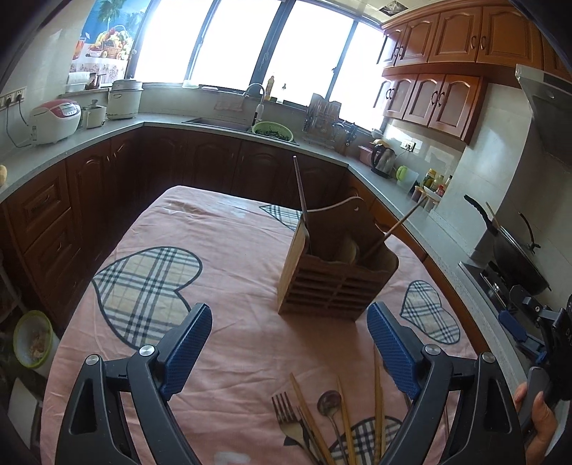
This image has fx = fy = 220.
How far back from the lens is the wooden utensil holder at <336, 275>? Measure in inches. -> 10.0 in
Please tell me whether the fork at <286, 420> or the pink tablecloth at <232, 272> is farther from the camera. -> The pink tablecloth
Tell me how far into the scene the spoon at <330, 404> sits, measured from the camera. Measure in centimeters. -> 19.3 cm
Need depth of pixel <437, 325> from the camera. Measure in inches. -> 14.0 in
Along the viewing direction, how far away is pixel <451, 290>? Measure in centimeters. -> 55.3 cm
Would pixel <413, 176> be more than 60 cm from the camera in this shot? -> Yes
